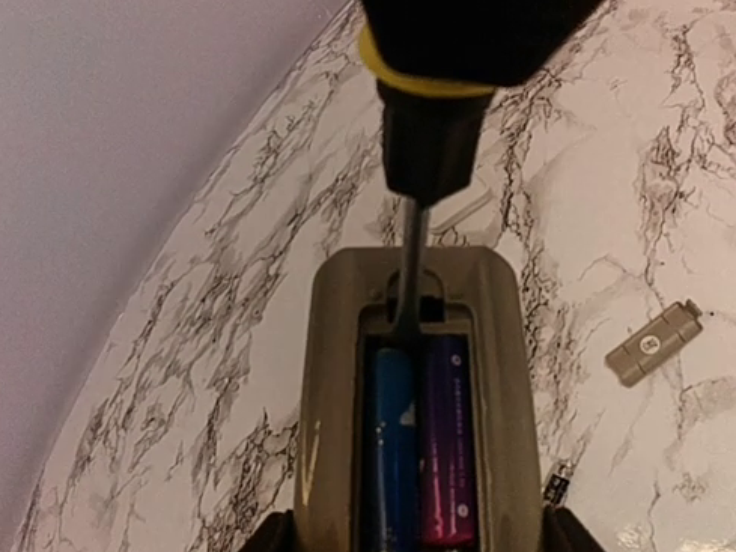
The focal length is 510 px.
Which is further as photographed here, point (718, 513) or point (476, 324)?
point (718, 513)

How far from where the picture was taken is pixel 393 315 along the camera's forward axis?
106mm

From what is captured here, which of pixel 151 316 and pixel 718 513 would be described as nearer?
pixel 718 513

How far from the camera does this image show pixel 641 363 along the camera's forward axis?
24.7cm

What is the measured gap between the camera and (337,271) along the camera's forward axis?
0.115m

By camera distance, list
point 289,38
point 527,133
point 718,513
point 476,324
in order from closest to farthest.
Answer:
1. point 476,324
2. point 718,513
3. point 527,133
4. point 289,38

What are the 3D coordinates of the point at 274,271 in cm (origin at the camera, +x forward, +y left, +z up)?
(43.8, 8.1, 0.4)

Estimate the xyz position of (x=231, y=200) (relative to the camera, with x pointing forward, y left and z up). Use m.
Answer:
(0.539, 0.150, 0.081)

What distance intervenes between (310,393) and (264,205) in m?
0.423

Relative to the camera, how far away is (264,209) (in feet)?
1.630

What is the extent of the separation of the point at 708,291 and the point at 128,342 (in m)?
0.522

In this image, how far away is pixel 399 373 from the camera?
0.099 m

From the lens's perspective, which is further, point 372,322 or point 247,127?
point 247,127

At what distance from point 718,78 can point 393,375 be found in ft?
1.264

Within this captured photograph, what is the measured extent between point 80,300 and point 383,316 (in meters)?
0.536

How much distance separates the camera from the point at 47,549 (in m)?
0.407

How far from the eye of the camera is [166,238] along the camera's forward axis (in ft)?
1.887

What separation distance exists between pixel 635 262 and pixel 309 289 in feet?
0.805

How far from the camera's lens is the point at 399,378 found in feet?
0.325

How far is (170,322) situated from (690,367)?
44.2 cm

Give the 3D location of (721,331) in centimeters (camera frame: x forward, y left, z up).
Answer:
(23.1, -19.3, -3.1)

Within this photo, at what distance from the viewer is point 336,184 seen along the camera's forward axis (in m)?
0.462

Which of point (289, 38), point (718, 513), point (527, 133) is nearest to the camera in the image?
point (718, 513)
